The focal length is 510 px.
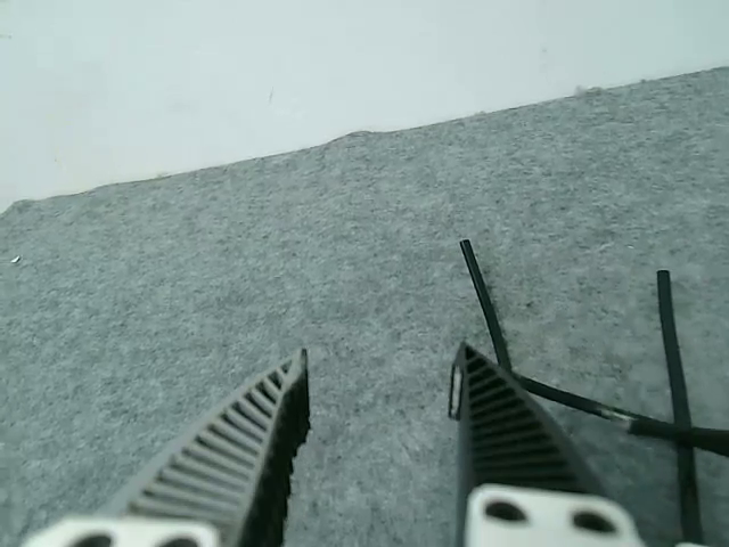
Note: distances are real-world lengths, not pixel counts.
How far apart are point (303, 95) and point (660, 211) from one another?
0.282 meters

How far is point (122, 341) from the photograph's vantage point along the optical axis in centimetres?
32.0

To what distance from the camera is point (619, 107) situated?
384mm

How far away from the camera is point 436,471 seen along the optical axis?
0.686 ft

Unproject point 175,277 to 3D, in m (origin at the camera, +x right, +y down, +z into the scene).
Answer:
(-0.129, 0.002, 0.358)

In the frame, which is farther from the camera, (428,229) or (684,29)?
(684,29)

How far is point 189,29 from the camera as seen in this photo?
405 mm

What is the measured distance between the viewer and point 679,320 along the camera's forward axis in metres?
0.235

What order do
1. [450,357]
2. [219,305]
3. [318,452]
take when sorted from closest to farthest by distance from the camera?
[318,452] < [450,357] < [219,305]

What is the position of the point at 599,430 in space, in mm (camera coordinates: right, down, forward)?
(95, 62, 206)

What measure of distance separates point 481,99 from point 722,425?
305mm

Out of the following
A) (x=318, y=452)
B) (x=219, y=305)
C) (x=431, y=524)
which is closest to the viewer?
(x=431, y=524)

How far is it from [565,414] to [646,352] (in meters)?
0.049

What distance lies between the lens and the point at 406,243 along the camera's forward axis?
324 millimetres

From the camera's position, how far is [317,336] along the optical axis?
280 mm

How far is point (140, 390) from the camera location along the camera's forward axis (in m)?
0.285

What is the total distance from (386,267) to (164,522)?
0.245 metres

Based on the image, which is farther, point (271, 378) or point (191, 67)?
point (191, 67)

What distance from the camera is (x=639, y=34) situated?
1.256ft

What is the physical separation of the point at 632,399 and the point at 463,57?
0.962 ft

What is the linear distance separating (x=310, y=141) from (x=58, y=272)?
229 mm

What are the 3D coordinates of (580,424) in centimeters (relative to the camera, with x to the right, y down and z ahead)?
(8.9, 6.1, 21.0)

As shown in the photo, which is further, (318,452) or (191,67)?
(191,67)
